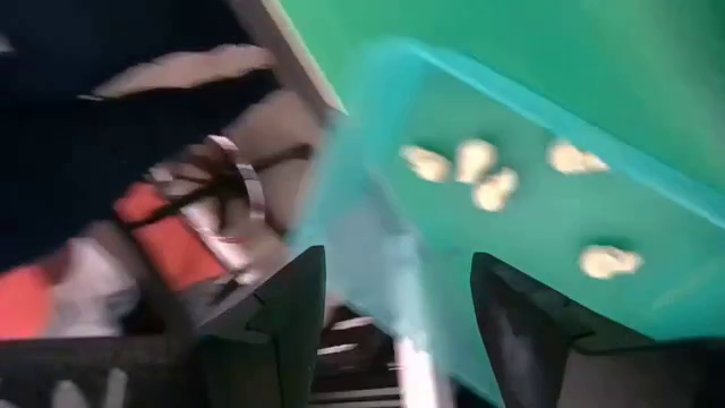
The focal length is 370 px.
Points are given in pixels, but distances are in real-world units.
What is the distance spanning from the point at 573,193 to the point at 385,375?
0.208 m

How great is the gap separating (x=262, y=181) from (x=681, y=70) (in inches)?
56.80

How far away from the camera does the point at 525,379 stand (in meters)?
0.075

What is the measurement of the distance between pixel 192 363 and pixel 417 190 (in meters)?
0.196

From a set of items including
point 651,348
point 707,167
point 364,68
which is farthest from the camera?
point 364,68

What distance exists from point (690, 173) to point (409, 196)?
0.445ft

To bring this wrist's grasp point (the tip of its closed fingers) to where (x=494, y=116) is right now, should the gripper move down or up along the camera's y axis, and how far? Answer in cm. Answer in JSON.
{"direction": "up", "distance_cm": 6.4}

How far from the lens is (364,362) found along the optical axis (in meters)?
0.308

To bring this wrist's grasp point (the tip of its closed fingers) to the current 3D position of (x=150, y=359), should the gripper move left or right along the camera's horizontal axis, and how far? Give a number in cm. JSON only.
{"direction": "left", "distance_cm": 3.2}

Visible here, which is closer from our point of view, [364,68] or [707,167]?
[707,167]

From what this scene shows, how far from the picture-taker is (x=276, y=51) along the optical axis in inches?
9.09

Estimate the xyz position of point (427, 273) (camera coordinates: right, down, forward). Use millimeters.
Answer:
(42, 46, 244)

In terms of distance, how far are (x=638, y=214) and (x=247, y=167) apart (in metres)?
1.414

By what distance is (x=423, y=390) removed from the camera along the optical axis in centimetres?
23.8

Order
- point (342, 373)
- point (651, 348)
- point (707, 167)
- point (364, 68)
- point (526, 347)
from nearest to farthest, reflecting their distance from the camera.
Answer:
1. point (651, 348)
2. point (526, 347)
3. point (707, 167)
4. point (364, 68)
5. point (342, 373)

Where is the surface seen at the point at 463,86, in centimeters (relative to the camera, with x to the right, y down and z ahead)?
(5.1, -6.1, 19.0)

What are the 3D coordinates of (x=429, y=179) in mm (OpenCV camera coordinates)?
(37, -14, 208)

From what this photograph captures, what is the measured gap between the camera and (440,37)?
186 mm

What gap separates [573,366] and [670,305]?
172 mm

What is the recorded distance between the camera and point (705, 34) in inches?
5.52

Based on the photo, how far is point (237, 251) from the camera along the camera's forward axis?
64.86 inches

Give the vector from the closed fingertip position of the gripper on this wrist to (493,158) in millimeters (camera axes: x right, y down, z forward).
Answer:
(58, -44, 87)

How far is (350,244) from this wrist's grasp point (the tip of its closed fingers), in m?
0.145

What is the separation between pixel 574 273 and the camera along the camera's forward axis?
0.200 metres

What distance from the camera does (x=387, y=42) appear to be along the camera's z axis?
0.199 meters

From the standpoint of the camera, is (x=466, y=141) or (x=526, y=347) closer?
(x=526, y=347)
